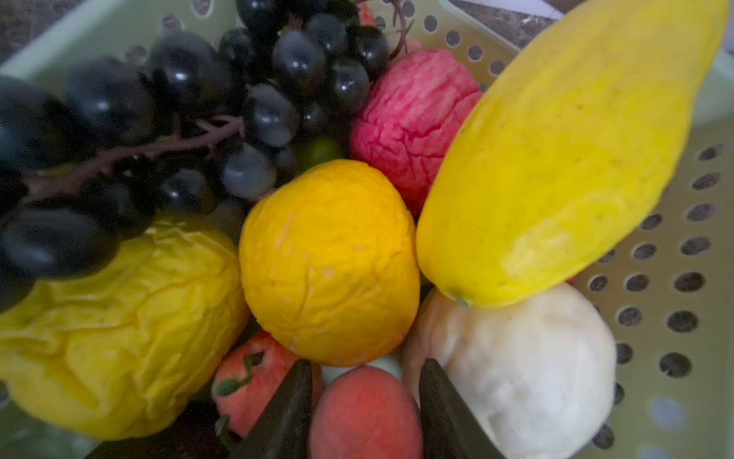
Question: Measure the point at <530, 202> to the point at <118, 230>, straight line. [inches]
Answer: 4.2 inches

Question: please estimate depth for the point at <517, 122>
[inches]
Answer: 2.7 inches

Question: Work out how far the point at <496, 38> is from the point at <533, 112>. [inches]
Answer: 3.7 inches

